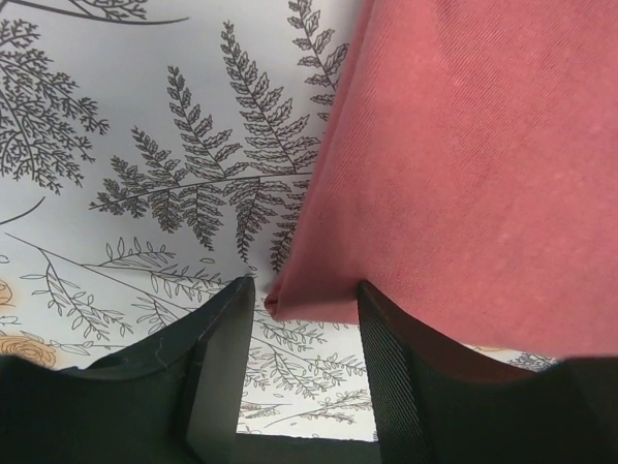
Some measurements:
### Range to the surface at (x=590, y=209)? Answer in a sentence.
It's about 5.0 inches away.

### Could you estimate how far the surface at (x=34, y=358) is from the camera? Tell me briefly.
Roughly 6.9 inches.

### Q: distance between the surface at (x=399, y=392) and the surface at (x=590, y=209)? Tell me briefly.
Just about 3.6 inches.

### The surface at (x=591, y=226) closer than the surface at (x=329, y=328)?
Yes

### How far is the surface at (x=557, y=304) from me, looking through this camera? Answer in a sentence.
It's about 5.9 inches away.

### the surface at (x=399, y=392) or the surface at (x=37, y=297) nearer to camera
Answer in a sentence.
I'd say the surface at (x=399, y=392).

### Say how far the surface at (x=557, y=304) is from the surface at (x=329, y=328). Answer in a sentence.
I'd say 3.5 inches.

